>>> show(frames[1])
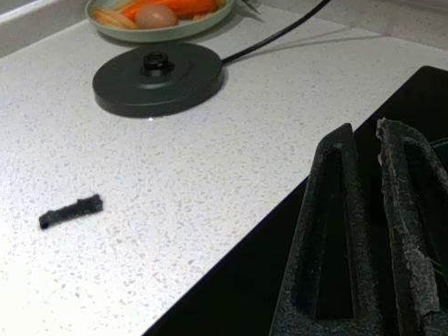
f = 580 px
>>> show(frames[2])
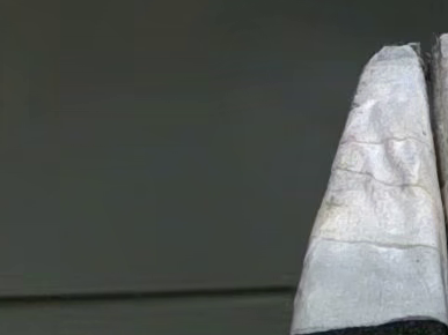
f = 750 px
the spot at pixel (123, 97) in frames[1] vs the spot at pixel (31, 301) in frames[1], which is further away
spot at pixel (123, 97) in frames[1]
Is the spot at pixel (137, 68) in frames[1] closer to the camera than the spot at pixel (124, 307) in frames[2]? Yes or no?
no
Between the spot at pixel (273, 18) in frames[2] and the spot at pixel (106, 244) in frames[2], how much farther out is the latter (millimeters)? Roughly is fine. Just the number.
106
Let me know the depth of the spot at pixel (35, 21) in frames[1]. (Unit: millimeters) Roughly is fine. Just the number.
780
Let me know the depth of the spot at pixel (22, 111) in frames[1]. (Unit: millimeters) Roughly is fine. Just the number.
656
